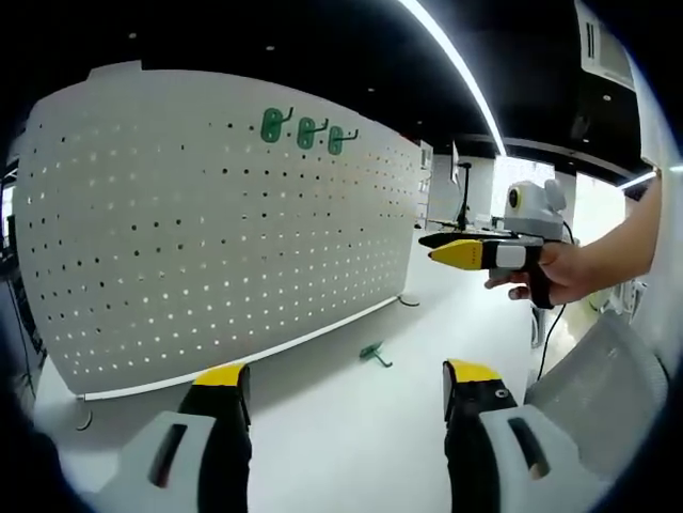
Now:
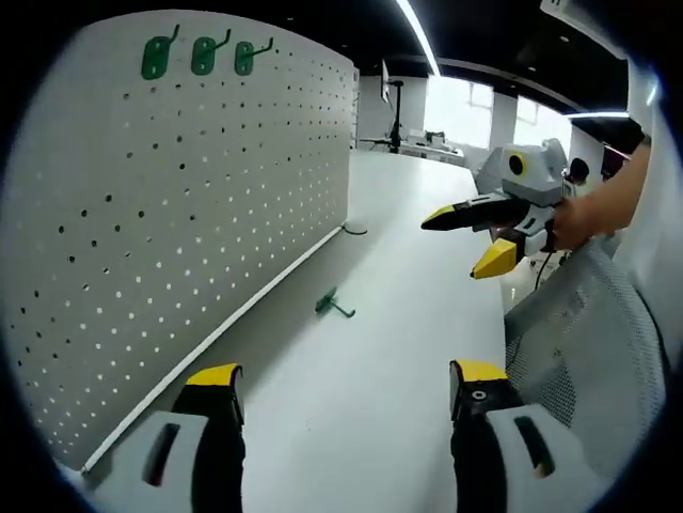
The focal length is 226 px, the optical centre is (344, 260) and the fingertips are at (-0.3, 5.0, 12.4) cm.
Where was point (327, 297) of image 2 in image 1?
[372, 348]
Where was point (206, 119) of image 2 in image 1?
[304, 184]
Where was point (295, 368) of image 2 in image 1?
[329, 394]
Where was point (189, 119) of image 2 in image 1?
[292, 180]
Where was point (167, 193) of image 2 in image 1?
[250, 233]
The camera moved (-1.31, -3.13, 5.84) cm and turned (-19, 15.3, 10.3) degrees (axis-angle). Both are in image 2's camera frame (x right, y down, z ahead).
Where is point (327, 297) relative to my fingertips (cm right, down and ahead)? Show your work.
Match in image 1: (372, 348)
Lens distortion: too large to triangulate
Depth by eye ≈ 30.2 cm
Right of the camera = (x − centre x) × depth / focal length = (327 − 344) × 30.2 / 226 = -2.3 cm
Down from the camera = (y − centre y) × depth / focal length = (297 − 260) × 30.2 / 226 = 4.9 cm
From the fingertips = (right, down, depth) − fingertips = (-2.3, 4.9, 30.2) − (-0.3, 5.0, 12.4) = (-2.0, -0.1, 17.8) cm
Between the fingers? no
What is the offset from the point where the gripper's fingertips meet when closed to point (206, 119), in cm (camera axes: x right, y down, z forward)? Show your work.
Match in image 1: (304, 184)
Lens distortion: too large to triangulate
Depth by eye ≈ 15.3 cm
Right of the camera ≈ -13.1 cm
Down from the camera ≈ -13.4 cm
From the fingertips = (right, down, depth) − fingertips = (-13.1, -13.4, 15.3) − (-0.3, 5.0, 12.4) = (-12.8, -18.4, 2.9) cm
Between the fingers? no
